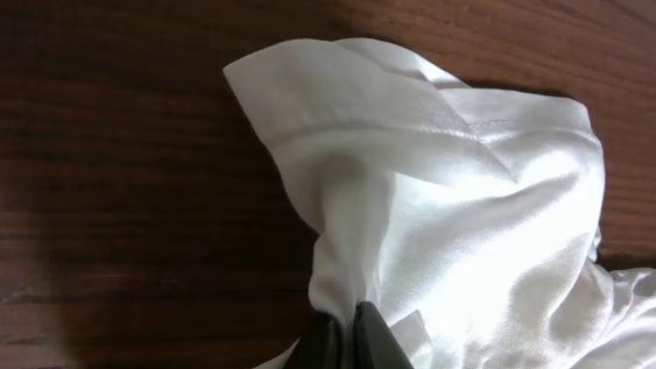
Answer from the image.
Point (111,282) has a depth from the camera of 103 mm.
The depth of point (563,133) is 140 mm.
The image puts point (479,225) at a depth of 129 mm.
